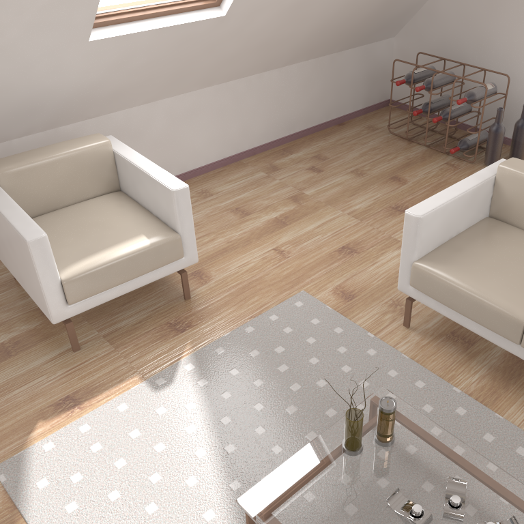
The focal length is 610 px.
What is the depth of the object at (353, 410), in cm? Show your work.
Endpoints: (352, 379), (352, 452)
True size ≈ 25.0 cm
Size in the image = 452 - 379 = 73 px
Distance from the camera = focal length × true size / size in the image = 610 × 25.0 / 73 = 208.9 cm
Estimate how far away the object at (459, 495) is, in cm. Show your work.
Endpoints: (457, 477), (453, 519)
True size ≈ 13.5 cm
Size in the image = √((457 - 453)² + (519 - 477)²) = 42 px
Distance from the camera = focal length × true size / size in the image = 610 × 13.5 / 42 = 196.1 cm
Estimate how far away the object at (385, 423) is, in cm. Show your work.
Endpoints: (388, 396), (384, 445)
True size ≈ 17.6 cm
Size in the image = √((388 - 384)² + (445 - 396)²) = 49 px
Distance from the camera = focal length × true size / size in the image = 610 × 17.6 / 49 = 219.1 cm
